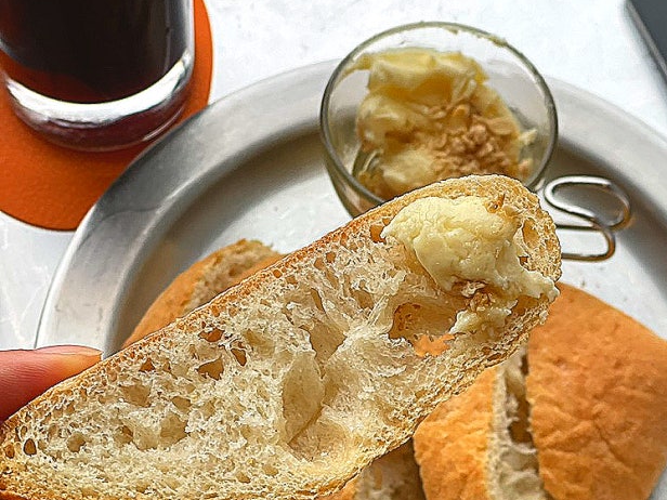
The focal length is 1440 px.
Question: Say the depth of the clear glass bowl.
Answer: 423 millimeters

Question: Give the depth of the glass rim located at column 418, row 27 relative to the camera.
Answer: 418 millimeters

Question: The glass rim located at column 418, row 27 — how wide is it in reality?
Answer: 64 millimeters

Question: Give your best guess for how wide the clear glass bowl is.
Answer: 64 millimeters

